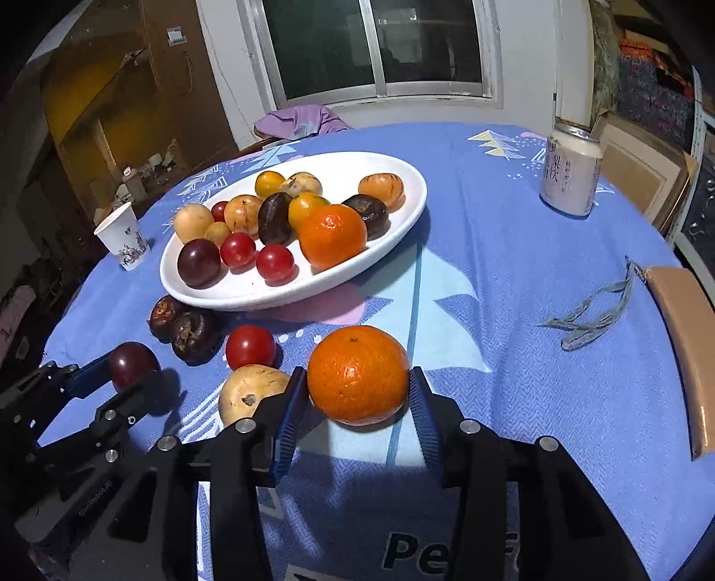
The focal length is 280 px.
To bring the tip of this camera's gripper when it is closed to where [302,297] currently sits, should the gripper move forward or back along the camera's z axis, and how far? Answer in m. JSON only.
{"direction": "forward", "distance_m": 0.033}

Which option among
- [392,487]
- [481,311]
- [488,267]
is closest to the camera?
[392,487]

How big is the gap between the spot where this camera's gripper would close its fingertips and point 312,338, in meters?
0.051

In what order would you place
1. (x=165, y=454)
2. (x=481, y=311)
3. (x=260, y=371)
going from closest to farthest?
1. (x=165, y=454)
2. (x=260, y=371)
3. (x=481, y=311)

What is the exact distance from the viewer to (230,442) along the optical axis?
2.61 inches

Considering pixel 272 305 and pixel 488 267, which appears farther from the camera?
pixel 488 267

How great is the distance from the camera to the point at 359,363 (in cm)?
10.7

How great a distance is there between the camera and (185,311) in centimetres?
18.6

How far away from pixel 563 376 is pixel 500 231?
14.0 centimetres

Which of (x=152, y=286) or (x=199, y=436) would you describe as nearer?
(x=199, y=436)

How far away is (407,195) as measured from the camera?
8.93 inches

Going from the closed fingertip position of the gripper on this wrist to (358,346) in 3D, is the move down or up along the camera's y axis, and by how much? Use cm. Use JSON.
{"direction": "up", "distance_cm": 2.0}

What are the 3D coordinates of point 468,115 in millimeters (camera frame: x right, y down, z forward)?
(510, -887, 994)

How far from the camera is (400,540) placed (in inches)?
3.37

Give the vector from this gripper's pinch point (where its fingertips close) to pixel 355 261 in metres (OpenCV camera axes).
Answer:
(-0.003, -0.061, 0.024)

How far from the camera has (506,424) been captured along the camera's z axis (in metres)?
0.110

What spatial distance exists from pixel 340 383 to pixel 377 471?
49mm

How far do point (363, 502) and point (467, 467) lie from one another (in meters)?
0.066

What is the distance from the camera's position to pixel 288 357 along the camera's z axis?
16.1 centimetres

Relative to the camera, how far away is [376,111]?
3.510 ft

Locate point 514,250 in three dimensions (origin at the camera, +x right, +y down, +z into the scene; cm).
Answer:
(12.3, -4.4, 19.2)

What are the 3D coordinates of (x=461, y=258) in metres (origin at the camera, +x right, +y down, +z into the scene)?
(0.076, -0.035, 0.194)

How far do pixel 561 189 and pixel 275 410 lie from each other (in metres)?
0.300

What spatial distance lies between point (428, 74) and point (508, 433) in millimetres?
1490

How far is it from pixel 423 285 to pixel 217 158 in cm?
136.3

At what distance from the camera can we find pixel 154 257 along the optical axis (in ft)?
0.984
